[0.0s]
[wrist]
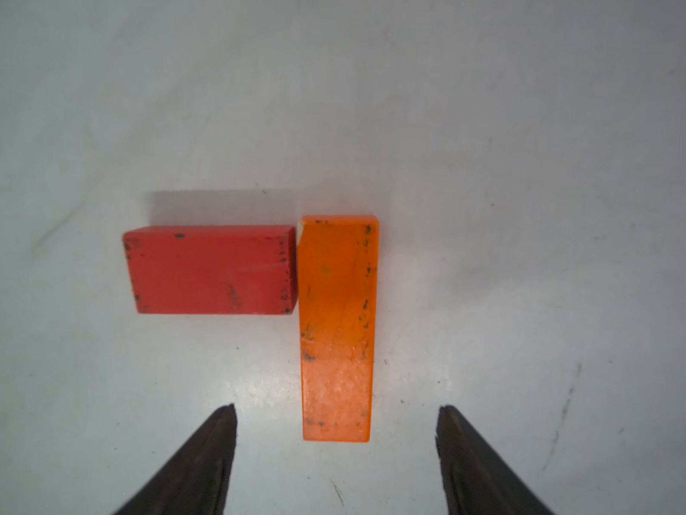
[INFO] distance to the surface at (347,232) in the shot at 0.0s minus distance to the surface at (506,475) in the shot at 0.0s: 29 mm
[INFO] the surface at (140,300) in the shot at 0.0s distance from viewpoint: 104 mm
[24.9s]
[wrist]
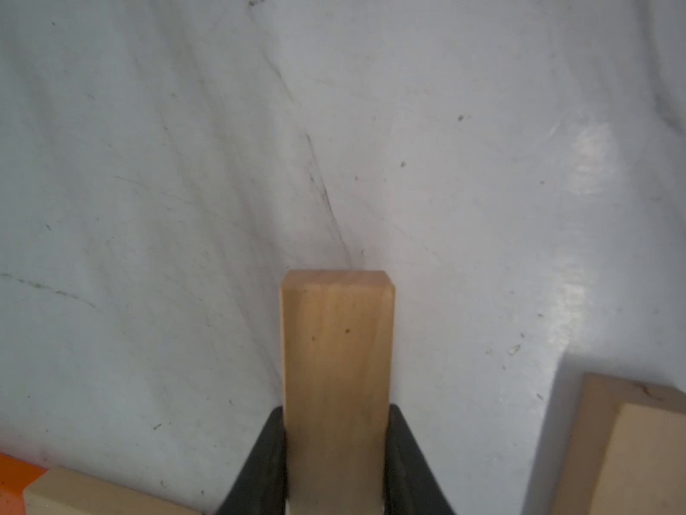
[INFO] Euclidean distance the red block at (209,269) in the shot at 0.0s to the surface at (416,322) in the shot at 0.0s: 83 mm
